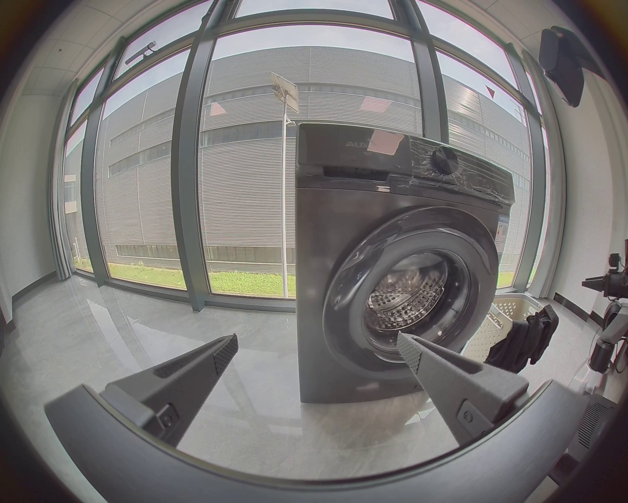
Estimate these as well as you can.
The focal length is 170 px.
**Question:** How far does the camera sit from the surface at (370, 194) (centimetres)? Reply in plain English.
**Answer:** The depth of the surface at (370, 194) is 29.1 centimeters.

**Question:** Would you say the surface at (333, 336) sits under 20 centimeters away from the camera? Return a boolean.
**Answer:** false

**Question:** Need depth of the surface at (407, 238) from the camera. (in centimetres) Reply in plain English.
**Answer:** The surface at (407, 238) appears at a camera distance of 28.9 centimeters.

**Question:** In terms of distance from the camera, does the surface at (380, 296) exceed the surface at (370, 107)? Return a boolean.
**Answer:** false

